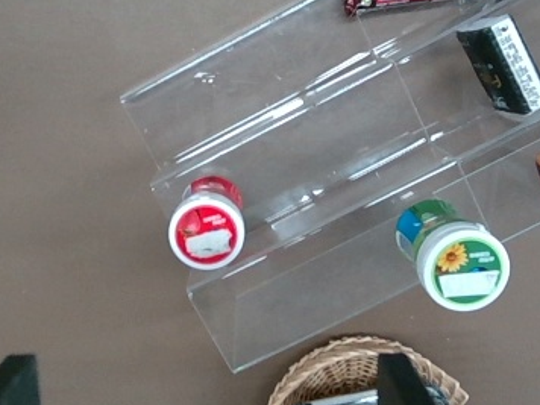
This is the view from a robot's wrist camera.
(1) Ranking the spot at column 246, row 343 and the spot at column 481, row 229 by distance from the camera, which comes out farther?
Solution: The spot at column 246, row 343
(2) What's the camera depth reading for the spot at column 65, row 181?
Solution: 571 mm
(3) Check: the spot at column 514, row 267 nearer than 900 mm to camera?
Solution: Yes
